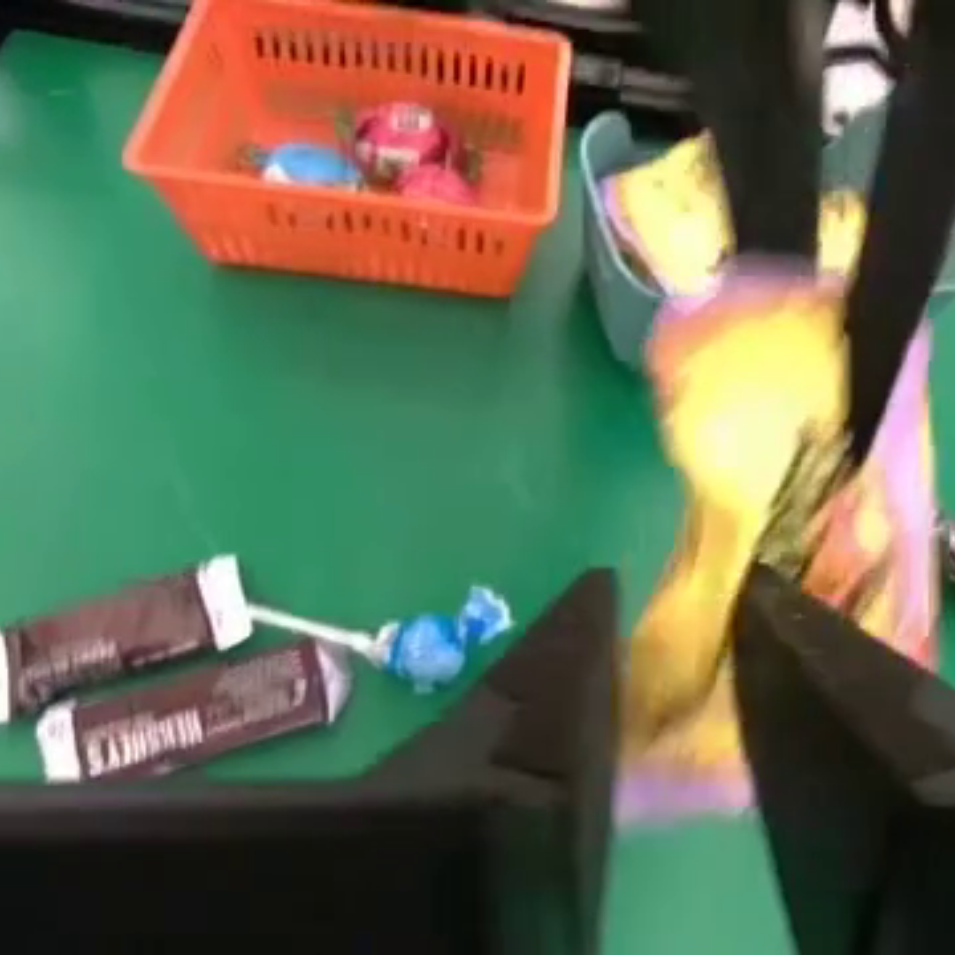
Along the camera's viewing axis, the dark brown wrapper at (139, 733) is 24.8 centimetres out.
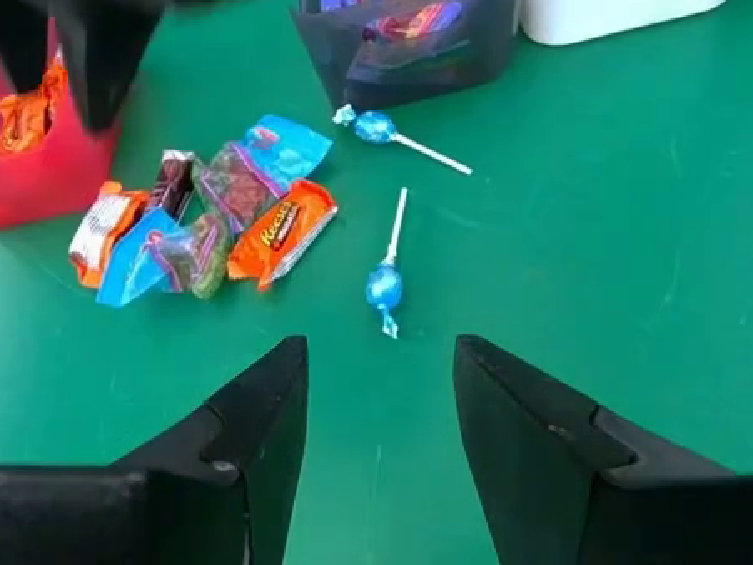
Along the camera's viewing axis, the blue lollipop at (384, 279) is 27.6 centimetres out.
